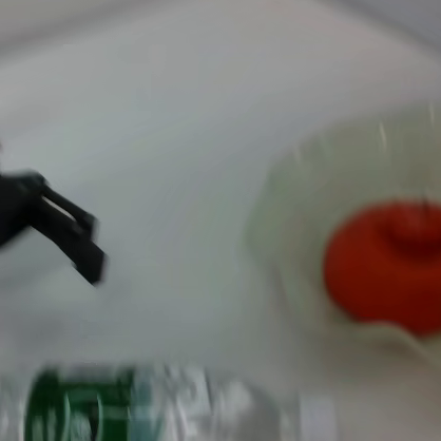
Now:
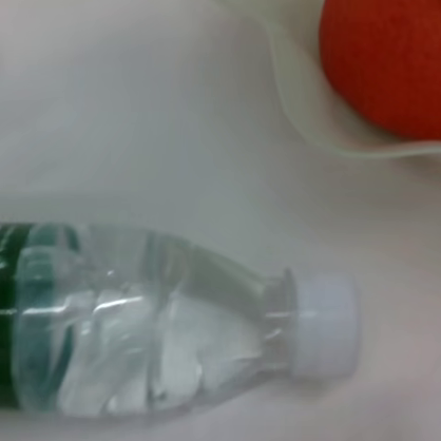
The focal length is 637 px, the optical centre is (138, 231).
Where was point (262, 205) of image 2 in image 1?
[291, 373]
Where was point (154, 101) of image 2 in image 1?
[221, 309]
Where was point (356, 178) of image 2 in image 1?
[354, 358]
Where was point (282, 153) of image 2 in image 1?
[304, 341]
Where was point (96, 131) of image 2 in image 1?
[183, 326]
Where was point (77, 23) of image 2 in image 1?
[172, 263]
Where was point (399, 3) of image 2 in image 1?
[361, 249]
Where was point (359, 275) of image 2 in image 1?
[356, 420]
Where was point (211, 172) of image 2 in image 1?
[257, 352]
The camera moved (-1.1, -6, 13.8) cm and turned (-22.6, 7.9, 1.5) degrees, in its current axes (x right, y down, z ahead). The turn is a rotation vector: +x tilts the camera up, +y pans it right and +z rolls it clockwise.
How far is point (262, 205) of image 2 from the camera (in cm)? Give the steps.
In image 1: (291, 373)
Lens distortion: small
Without the rotation = (291, 373) rotated by (22.6, -7.9, -1.5) degrees = (199, 115)
Shift in y = 115 - 205 = -90 px
Pixels from centre = 115 - 231 = -116 px
Depth = (focal length * move down - pixels from centre * move ahead) / shift = (637 * (-6) - (-116) * 13.8) / (-90) = (-3822 - (-1600.8)) / (-90) = -2221.2 / (-90) = 24.7 cm
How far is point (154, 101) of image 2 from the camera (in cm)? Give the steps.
In image 1: (221, 309)
Lens distortion: small
Without the rotation = (221, 309) rotated by (22.6, -7.9, -1.5) degrees = (131, 52)
Shift in y = 52 - 101 = -49 px
Pixels from centre = 52 - 231 = -179 px
Depth = (focal length * move down - pixels from centre * move ahead) / shift = (637 * (-6) - (-179) * 13.8) / (-49) = (-3822 - (-2470.2)) / (-49) = -1351.8 / (-49) = 27.6 cm
